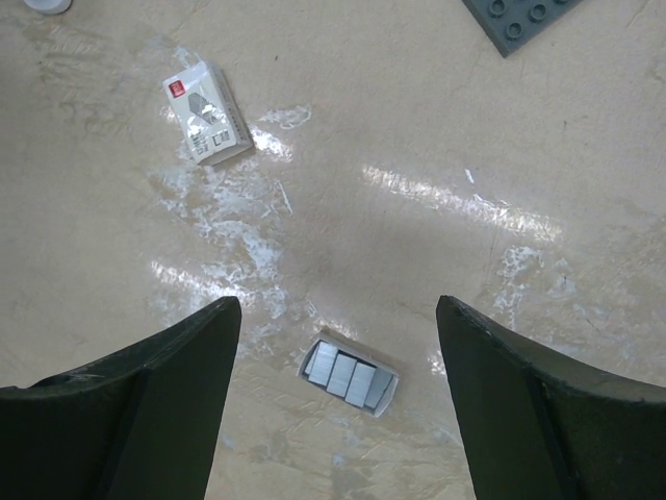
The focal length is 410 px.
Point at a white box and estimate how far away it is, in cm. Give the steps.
Pixel: (204, 108)
Endpoints: (187, 69), (226, 157)
Span in pixels = √((226 - 187)² + (157 - 69)²) = 96 px
Physical span ≈ 5.6 cm
Depth = focal length × physical span / span in pixels = 410 × 5.6 / 96 = 23.9 cm
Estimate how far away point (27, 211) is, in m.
0.28
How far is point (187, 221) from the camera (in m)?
0.27
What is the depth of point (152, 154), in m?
0.27
